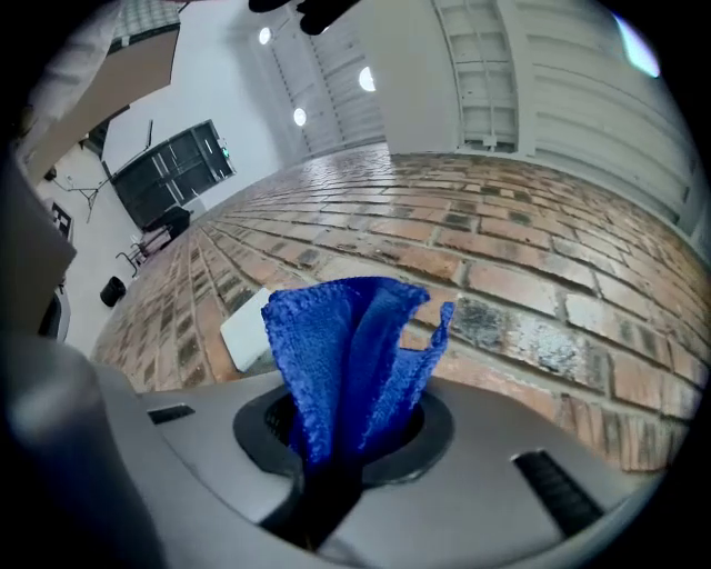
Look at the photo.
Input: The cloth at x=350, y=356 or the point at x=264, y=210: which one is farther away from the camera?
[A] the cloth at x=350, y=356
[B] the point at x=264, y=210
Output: B
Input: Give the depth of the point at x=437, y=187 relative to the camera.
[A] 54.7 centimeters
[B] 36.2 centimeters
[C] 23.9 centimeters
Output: B
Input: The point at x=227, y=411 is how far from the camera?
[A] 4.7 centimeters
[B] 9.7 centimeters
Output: A
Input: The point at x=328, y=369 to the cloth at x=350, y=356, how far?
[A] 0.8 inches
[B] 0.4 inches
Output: B
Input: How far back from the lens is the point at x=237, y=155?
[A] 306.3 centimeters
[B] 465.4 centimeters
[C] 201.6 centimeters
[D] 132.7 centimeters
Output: A
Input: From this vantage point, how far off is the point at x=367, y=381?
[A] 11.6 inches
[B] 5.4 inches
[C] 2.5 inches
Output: C
